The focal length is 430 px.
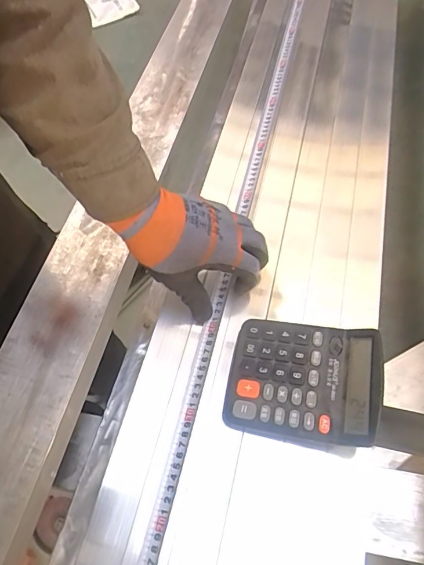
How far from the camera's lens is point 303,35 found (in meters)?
0.74

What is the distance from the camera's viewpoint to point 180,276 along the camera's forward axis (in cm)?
44.5

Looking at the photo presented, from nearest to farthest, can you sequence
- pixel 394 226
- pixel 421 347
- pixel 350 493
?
pixel 350 493 → pixel 421 347 → pixel 394 226

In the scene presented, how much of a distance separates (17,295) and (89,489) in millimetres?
264

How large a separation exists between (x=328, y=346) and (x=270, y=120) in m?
0.39

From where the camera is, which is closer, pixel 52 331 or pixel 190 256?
pixel 190 256

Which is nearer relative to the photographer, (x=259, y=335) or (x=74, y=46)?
(x=74, y=46)

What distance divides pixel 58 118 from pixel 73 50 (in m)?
0.05

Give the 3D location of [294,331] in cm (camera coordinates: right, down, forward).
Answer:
(8.7, 5.2, 45.7)

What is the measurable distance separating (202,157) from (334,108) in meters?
0.25

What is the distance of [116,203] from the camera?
40.1 cm

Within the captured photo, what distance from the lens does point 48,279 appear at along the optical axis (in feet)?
1.70

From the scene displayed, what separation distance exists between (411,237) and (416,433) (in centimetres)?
78.5

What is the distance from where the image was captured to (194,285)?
459 millimetres

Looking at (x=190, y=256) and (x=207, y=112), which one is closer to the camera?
(x=190, y=256)

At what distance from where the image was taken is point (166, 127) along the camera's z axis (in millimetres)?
646

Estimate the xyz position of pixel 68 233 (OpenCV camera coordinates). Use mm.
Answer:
(-184, -63, 555)

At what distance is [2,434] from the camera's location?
432mm

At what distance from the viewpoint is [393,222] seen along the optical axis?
135.6cm

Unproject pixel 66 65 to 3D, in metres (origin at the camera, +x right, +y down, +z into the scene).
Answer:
(-0.113, -0.169, 0.337)

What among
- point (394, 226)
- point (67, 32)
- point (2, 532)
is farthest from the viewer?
point (394, 226)

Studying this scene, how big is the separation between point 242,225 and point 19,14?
26.6cm

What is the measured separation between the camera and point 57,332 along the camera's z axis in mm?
487
